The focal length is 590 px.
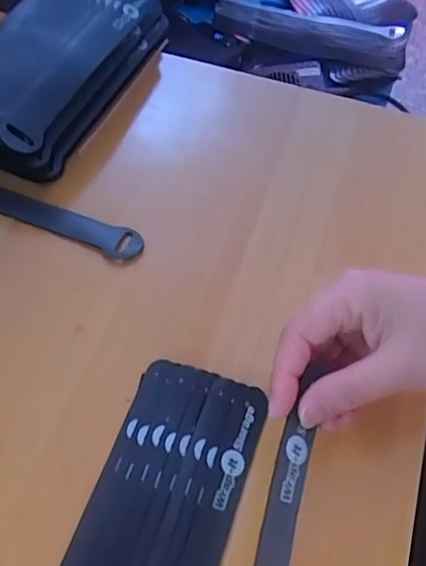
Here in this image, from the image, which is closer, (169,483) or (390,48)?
(169,483)

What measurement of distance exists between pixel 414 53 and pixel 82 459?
5.288 ft

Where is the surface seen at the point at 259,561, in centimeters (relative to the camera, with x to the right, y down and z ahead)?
(2.1, 12.4, 27.3)

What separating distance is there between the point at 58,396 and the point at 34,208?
14.6 cm

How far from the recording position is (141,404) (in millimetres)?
335

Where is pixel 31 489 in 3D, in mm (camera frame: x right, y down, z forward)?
(-96, 109, 316)

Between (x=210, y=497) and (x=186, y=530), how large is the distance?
2.0cm

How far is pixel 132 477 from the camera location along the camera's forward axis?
12.28 inches

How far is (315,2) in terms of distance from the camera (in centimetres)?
74.8

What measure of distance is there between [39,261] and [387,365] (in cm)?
23.1

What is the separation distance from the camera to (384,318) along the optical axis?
0.934ft

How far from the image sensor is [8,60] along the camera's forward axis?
1.388 ft

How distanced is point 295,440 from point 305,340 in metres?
0.047

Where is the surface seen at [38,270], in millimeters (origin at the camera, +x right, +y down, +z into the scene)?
(-115, -8, 387)

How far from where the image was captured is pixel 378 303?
0.935 ft

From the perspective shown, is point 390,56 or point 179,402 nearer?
point 179,402

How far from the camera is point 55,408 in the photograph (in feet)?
1.094

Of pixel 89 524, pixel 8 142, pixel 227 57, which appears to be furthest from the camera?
pixel 227 57

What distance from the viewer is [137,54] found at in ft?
1.683

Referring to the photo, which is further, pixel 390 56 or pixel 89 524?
pixel 390 56

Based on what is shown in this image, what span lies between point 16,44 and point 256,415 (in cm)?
32.7

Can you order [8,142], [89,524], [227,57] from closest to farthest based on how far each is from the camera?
[89,524] < [8,142] < [227,57]

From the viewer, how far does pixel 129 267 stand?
393 mm
